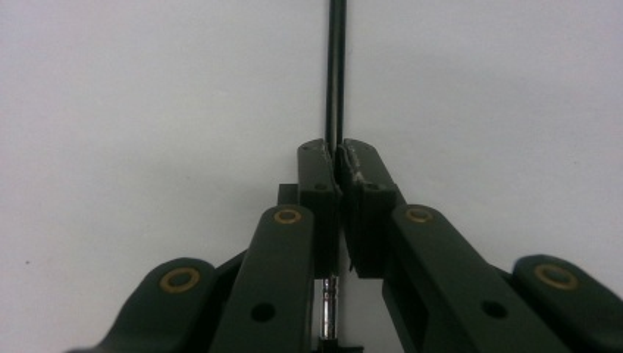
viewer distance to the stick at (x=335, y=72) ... 11.2 cm
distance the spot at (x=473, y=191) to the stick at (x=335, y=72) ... 6.3 cm
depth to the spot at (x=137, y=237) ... 11.0 cm
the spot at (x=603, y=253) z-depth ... 10.9 cm
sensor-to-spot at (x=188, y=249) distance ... 11.0 cm
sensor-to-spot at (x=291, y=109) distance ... 11.1 cm
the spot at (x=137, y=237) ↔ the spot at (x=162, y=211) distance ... 1.3 cm
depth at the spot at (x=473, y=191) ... 11.0 cm
